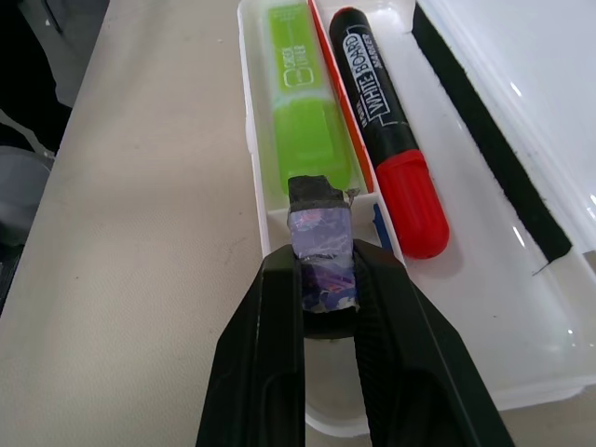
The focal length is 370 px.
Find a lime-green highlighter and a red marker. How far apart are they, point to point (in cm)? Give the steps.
Lime-green highlighter: at (313, 144), depth ≈ 13.4 cm
Red marker: at (400, 167), depth ≈ 12.3 cm
Offset across the image ≈ 3.0 cm
Depth offset = 13.4 - 12.3 = 1.1 cm
Distance = √(offset across the image² + depth offset²) = √(3.0² + 1.1²) = 3.2 cm
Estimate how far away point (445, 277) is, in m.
0.124
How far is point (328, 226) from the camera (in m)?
0.090
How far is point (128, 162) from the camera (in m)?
0.165
